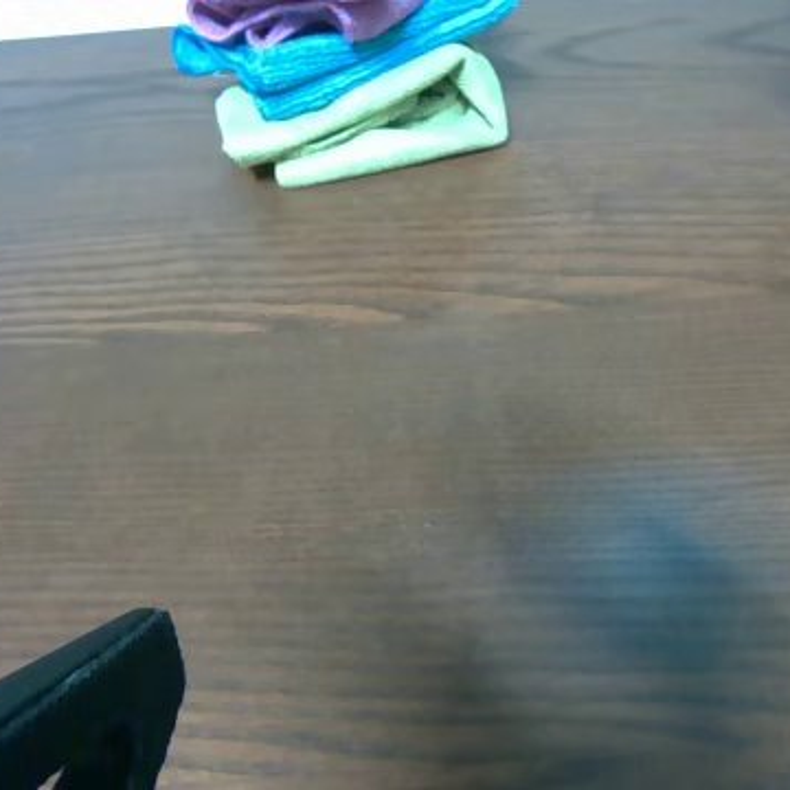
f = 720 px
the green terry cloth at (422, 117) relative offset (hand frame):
left: 4.2 centimetres, then up: 3.8 centimetres, then forward: 34.9 centimetres
